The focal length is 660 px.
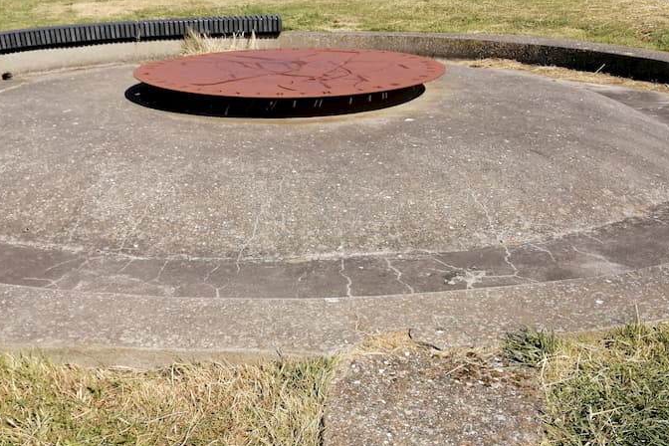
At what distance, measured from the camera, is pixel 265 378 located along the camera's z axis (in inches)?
120

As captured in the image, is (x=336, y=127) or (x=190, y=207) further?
(x=336, y=127)

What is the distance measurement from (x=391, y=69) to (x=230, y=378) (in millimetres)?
6001

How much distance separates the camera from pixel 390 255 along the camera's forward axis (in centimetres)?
504

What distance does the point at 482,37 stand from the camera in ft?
38.9

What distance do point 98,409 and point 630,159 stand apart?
5.48 m

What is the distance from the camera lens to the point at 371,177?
5.79m

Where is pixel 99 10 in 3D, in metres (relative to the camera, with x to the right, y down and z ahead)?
(-5.87, -5.29, 16.32)

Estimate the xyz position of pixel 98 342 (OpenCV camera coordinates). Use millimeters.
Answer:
(-1154, 586, 3140)

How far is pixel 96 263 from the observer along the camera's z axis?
487 cm

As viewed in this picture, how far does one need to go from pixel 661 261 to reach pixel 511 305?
6.53ft

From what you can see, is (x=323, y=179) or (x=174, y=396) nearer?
(x=174, y=396)

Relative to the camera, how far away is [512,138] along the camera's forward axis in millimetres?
6628

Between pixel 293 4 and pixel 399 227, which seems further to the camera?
pixel 293 4

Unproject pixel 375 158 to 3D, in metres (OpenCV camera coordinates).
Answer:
(0.37, -0.58, 6.10)

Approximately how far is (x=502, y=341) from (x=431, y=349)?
1.13 ft

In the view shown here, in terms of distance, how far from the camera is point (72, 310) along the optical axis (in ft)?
11.3

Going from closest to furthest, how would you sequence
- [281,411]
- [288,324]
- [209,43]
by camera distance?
1. [281,411]
2. [288,324]
3. [209,43]

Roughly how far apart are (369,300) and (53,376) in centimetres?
166

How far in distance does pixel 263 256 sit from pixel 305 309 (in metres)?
1.53

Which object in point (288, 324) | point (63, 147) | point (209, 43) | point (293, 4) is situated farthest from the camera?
point (293, 4)

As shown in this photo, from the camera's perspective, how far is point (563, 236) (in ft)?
17.7

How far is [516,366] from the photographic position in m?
3.14
